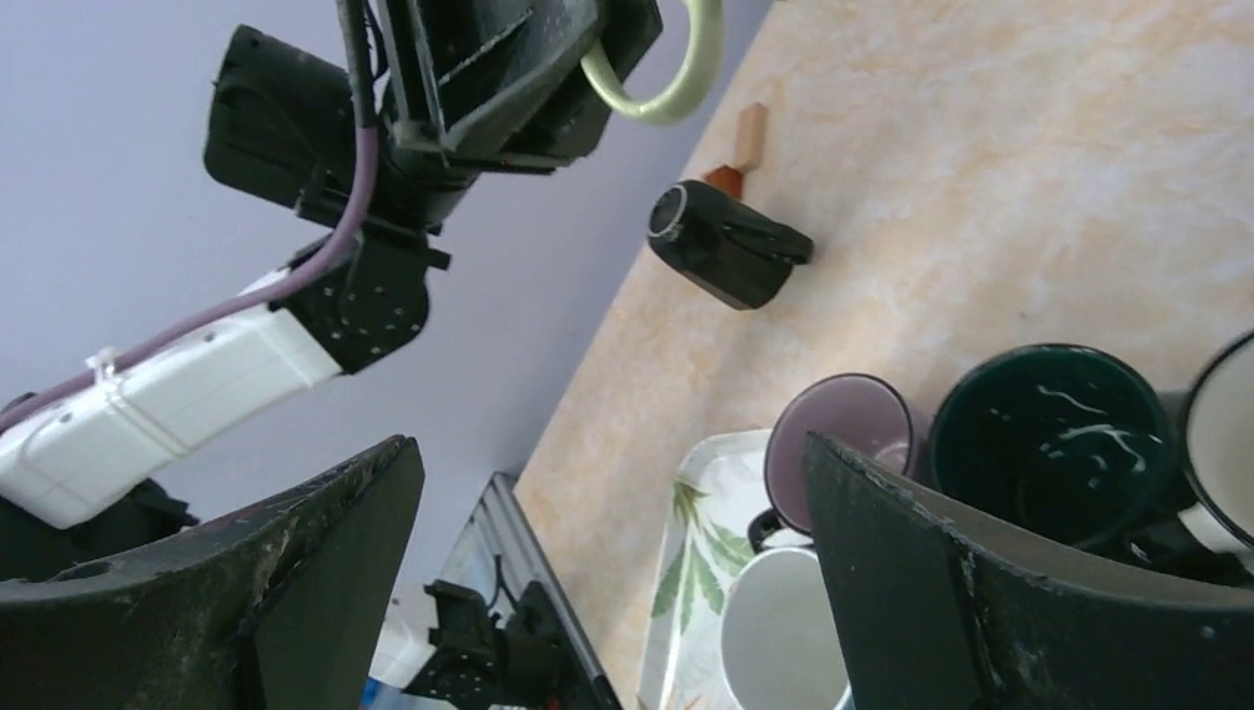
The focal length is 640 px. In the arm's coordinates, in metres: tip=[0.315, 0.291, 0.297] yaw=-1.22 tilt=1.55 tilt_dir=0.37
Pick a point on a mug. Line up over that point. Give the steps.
Mug: at (785, 673)
Going straight down, the gripper lands at: (1077, 648)
Gap right in the image ≈ -0.104 m
Gap up in the image ≈ -0.005 m
Image right, in the arm's axes = (cos(yaw), sin(yaw)) = (cos(-1.22), sin(-1.22)) = (0.344, -0.939)
Image up, in the arm's axes = (-sin(yaw), cos(yaw)) = (0.939, 0.344)
Move = gap right * image right + gap up * image up = -0.104 * (0.344, -0.939) + (-0.005) * (0.939, 0.344) = (-0.040, 0.096) m
Goal = tip + move = (0.315, 0.291) + (-0.040, 0.096) = (0.275, 0.387) m
Distance to move = sqrt((-0.040)^2 + 0.096^2) = 0.104 m
Lined up already (within 0.02 m)? 0.104 >= 0.02, so no
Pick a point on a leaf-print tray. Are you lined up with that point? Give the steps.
Leaf-print tray: at (720, 494)
Going straight down, the gripper lands at: (1077, 648)
Gap right in the image ≈ -0.201 m
Gap up in the image ≈ 0.155 m
Image right, in the arm's axes = (cos(yaw), sin(yaw)) = (cos(-1.22), sin(-1.22)) = (0.344, -0.939)
Image up, in the arm's axes = (-sin(yaw), cos(yaw)) = (0.939, 0.344)
Move = gap right * image right + gap up * image up = -0.201 * (0.344, -0.939) + 0.155 * (0.939, 0.344) = (0.076, 0.242) m
Goal = tip + move = (0.315, 0.291) + (0.076, 0.242) = (0.391, 0.533) m
Distance to move = sqrt(0.076^2 + 0.242^2) = 0.254 m
Lined up (within 0.02 m)? 0.254 >= 0.02, so no
